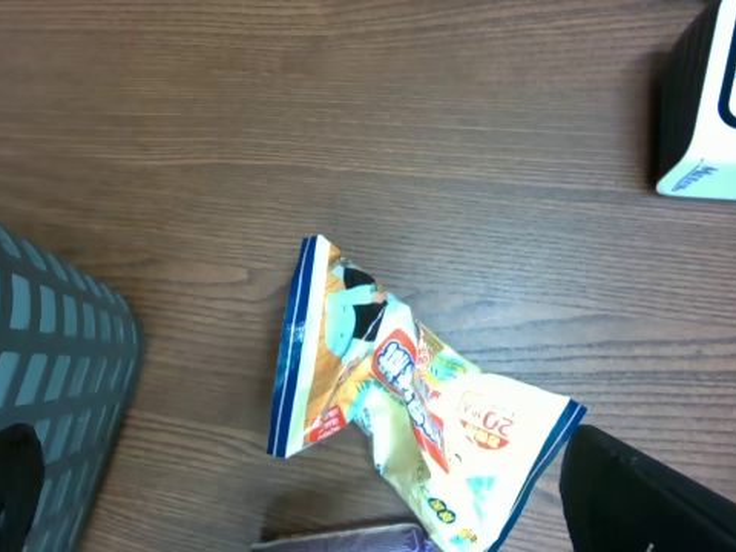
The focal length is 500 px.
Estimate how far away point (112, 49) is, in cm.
45.8
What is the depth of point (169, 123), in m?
0.435
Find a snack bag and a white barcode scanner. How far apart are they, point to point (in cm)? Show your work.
Snack bag: at (469, 430), depth ≈ 31.6 cm
White barcode scanner: at (718, 155), depth ≈ 30.3 cm
Difference across the image ≈ 22.7 cm
Depth difference = 31.6 − 30.3 = 1.3 cm
Straight-line distance = √(difference across the image² + depth difference²) = √(22.7² + 1.3²) = 22.7 cm
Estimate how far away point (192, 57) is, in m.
0.444
